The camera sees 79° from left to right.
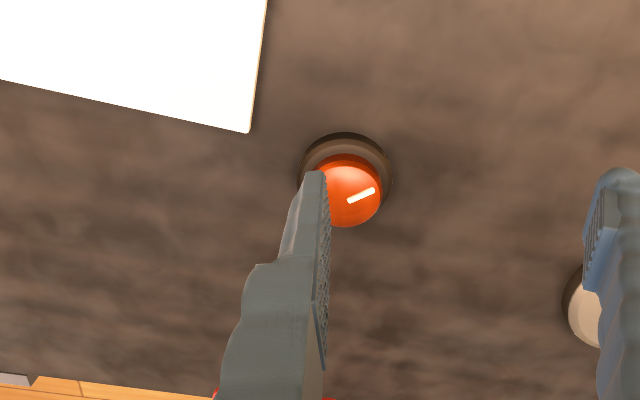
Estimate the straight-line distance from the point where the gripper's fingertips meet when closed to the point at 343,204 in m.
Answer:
0.035

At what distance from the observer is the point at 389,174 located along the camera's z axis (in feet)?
0.820

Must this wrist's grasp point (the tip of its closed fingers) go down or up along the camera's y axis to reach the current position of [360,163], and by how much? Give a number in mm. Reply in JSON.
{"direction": "up", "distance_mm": 22}

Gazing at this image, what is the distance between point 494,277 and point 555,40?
175 mm

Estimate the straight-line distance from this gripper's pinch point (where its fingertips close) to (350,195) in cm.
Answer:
3.3

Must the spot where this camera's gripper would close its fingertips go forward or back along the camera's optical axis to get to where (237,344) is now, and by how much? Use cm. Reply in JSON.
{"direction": "back", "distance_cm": 9.9}

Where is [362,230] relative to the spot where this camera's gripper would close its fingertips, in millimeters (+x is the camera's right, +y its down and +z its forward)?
(27, 23, 85)

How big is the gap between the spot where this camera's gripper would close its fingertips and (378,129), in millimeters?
72

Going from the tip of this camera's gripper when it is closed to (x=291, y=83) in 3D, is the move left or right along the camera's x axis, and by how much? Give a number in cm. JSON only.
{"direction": "left", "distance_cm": 2.2}

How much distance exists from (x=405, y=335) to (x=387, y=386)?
75mm

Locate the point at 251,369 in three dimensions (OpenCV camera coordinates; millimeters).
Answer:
(-17, 43, 97)

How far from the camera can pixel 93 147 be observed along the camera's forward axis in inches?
10.39

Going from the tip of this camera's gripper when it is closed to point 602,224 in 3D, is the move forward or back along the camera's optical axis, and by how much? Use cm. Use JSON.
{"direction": "back", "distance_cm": 6.5}

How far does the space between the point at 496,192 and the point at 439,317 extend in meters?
0.125

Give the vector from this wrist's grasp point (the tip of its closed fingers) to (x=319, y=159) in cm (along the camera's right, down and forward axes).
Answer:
(-0.5, -2.5, 4.1)

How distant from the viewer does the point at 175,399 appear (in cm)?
169.2

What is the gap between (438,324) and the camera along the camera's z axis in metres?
0.335

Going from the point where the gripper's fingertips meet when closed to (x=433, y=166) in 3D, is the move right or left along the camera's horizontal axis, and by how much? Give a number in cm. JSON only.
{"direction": "right", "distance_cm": 7.1}

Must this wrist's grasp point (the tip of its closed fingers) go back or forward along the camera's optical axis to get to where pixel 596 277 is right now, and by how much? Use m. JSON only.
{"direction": "back", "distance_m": 0.057}

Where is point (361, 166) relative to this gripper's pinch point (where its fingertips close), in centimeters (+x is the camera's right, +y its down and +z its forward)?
(2.0, -2.0, 2.8)
